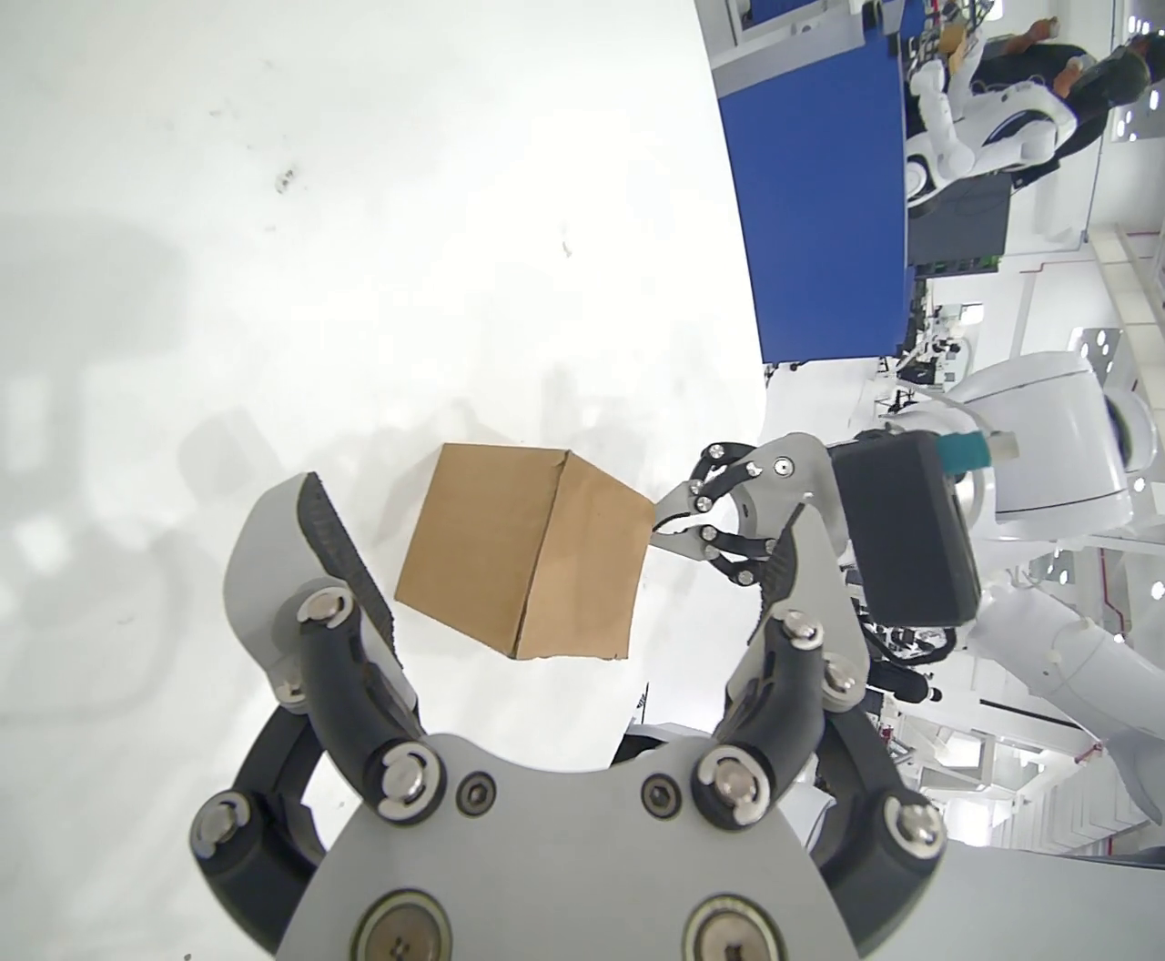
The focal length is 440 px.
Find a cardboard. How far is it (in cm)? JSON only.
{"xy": [528, 549], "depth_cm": 16.4}
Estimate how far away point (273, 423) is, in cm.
15.9
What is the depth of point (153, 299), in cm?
12.8
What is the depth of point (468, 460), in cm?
20.1
